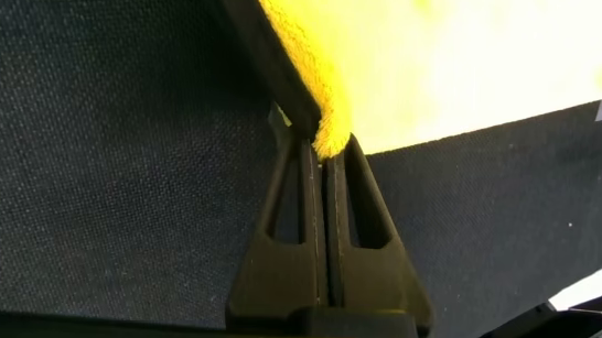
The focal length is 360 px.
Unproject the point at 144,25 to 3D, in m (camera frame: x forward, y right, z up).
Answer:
(0.105, -0.048, 0.044)

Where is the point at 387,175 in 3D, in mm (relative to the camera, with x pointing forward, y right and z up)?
(178, 42, -3)

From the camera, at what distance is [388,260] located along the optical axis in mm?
87

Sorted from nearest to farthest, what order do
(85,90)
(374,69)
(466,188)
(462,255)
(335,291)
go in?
1. (335,291)
2. (85,90)
3. (374,69)
4. (466,188)
5. (462,255)

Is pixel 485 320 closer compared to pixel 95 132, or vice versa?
pixel 95 132

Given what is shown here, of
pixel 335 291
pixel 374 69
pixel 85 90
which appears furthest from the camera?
pixel 374 69

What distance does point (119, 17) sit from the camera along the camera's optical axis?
0.10 meters

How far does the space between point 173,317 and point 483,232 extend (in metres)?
0.20

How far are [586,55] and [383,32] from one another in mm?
135

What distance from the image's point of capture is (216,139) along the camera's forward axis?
0.13 meters

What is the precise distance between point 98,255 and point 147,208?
2.4 cm

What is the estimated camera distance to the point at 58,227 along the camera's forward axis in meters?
0.11

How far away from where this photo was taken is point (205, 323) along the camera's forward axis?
0.16 meters

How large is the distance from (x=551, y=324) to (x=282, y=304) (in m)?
0.48

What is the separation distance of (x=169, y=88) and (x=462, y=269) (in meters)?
0.22

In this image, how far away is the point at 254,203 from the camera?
146mm

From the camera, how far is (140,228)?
0.413ft

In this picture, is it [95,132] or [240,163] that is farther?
[240,163]

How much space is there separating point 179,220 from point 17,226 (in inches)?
2.00

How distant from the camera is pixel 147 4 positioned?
0.10m

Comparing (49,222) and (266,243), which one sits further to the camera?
(49,222)

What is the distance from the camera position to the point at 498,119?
0.629 feet

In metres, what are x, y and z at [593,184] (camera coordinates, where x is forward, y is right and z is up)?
(0.294, 0.229, -0.012)
